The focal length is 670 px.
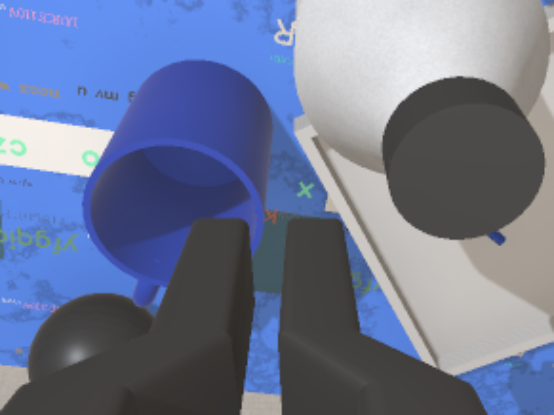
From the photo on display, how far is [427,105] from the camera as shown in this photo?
123 millimetres

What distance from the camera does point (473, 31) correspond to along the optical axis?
14.2cm

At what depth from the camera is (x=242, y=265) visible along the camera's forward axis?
10.8 cm

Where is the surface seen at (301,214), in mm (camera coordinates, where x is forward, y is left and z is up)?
(359, -14, -3)

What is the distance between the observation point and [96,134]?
1.111ft

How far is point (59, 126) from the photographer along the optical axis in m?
0.337

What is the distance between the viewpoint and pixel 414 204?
13.0cm

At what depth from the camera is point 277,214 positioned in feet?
1.181

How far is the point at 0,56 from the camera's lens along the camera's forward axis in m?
0.319
